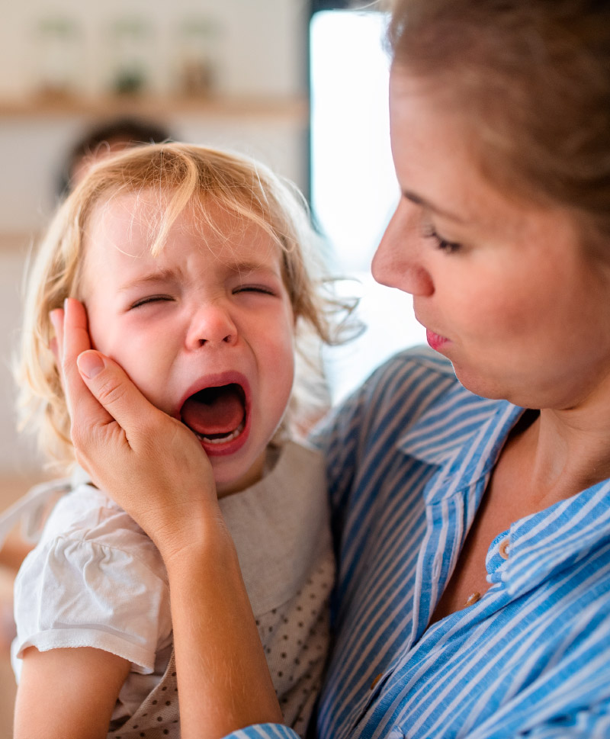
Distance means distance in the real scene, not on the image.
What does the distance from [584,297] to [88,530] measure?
0.70 metres

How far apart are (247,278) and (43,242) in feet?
1.58

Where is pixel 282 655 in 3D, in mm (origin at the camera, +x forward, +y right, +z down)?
(1040, -34, 432)

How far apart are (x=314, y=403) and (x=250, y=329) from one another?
27.4 inches

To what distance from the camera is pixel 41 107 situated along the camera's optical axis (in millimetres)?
3375

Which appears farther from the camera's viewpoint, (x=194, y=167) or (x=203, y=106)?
(x=203, y=106)

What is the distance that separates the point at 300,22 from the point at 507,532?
354cm

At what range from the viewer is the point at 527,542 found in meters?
0.83

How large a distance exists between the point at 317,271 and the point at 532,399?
678mm

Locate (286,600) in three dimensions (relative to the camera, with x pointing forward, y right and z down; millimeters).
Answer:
(1080, -29, 362)

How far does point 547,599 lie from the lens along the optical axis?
776mm

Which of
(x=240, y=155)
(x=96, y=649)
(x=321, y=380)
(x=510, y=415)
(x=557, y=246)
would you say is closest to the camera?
(x=557, y=246)

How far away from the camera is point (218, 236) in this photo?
104 centimetres

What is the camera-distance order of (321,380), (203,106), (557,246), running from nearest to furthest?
(557,246) → (321,380) → (203,106)

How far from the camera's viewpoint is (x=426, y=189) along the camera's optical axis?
2.42ft

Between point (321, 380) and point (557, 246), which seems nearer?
point (557, 246)

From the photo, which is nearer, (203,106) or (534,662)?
(534,662)

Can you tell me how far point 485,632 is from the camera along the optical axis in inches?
32.3

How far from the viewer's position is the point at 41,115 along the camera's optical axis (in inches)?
136

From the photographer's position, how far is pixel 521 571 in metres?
0.79

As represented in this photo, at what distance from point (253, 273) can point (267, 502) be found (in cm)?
38

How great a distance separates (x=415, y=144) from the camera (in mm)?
735

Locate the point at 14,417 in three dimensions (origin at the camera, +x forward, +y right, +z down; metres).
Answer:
(3.76, -1.59, 0.26)
